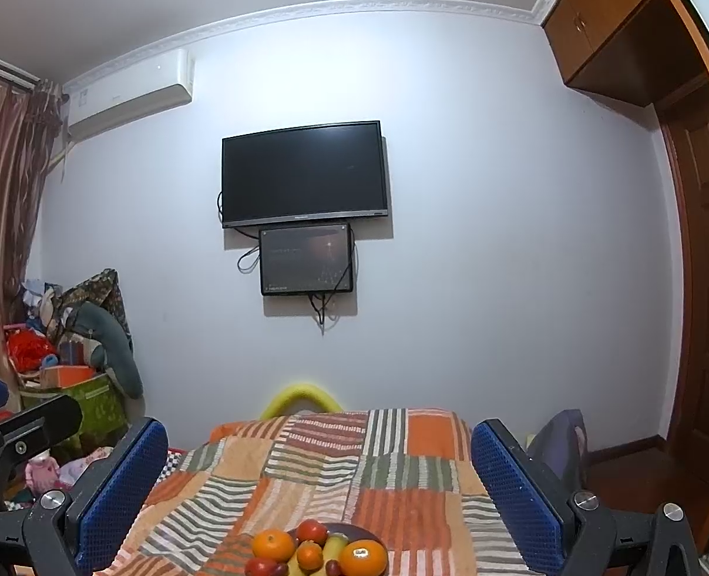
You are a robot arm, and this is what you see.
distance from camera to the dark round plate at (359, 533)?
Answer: Around 47cm
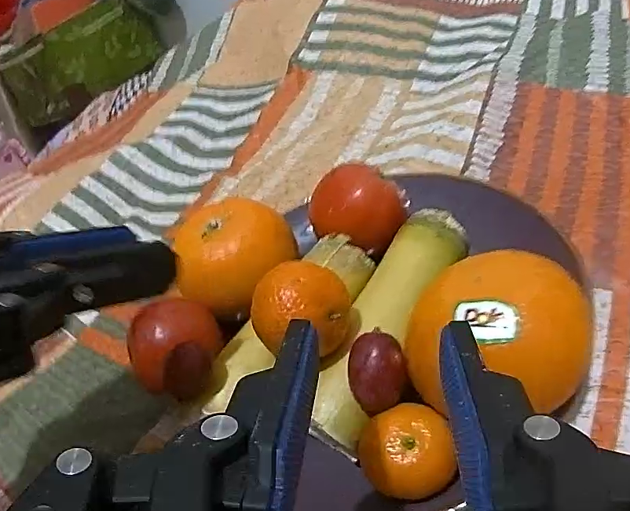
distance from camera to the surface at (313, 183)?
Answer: Around 33cm
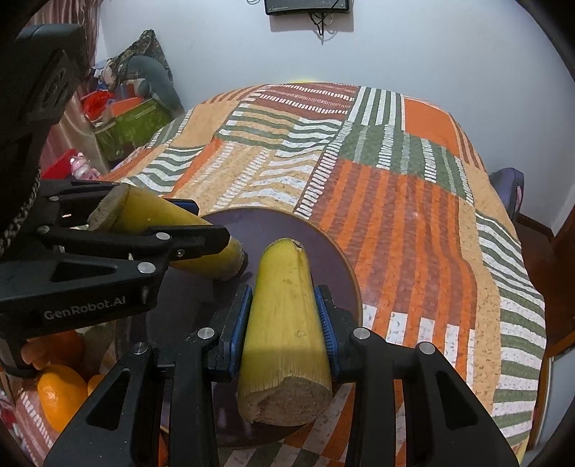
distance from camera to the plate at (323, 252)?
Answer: Around 16cm
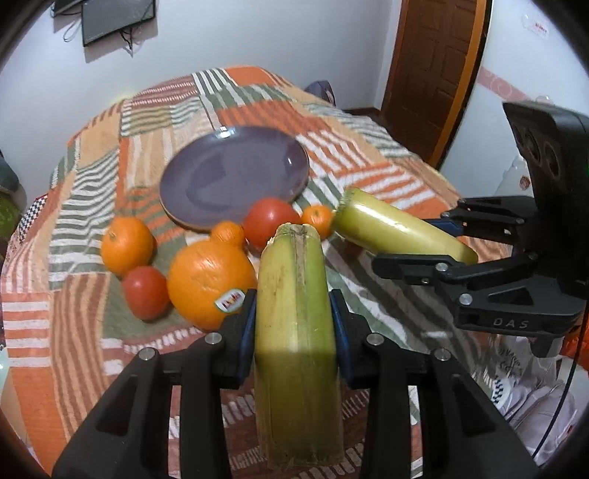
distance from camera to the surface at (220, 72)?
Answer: Around 53cm
